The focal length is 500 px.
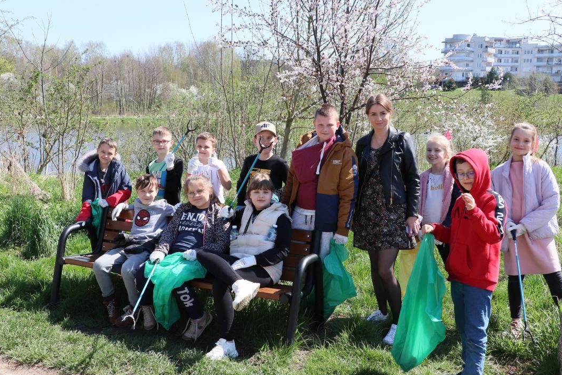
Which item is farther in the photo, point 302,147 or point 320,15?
point 320,15

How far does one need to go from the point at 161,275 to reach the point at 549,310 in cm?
324

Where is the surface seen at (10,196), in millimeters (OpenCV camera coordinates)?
(-4476, 153, 8108)

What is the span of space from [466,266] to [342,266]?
3.77 feet

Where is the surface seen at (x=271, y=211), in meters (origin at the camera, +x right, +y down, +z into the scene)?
(-0.08, 0.20, 4.10)

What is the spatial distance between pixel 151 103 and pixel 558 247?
1355cm

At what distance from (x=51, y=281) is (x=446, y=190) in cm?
389

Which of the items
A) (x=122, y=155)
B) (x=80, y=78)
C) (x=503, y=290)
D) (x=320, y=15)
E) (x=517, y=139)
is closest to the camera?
(x=517, y=139)

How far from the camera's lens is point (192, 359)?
3.54m

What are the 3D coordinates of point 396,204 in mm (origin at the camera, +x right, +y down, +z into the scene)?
(890, 130, 3843)

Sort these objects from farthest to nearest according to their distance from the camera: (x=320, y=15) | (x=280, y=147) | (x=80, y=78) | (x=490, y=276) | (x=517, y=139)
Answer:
(x=280, y=147) > (x=80, y=78) > (x=320, y=15) > (x=517, y=139) > (x=490, y=276)

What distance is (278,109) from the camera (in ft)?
32.2

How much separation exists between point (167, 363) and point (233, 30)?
17.2 ft

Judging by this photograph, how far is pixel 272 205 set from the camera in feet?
13.5

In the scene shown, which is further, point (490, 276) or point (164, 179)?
point (164, 179)

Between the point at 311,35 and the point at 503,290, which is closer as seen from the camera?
the point at 503,290

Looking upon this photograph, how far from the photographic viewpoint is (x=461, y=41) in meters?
8.48

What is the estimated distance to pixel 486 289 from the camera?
3115 millimetres

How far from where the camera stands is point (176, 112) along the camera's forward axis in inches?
480

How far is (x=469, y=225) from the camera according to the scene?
10.4ft

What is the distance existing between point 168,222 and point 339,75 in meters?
3.45

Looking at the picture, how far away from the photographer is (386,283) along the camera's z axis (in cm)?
397

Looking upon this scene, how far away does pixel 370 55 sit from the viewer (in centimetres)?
689
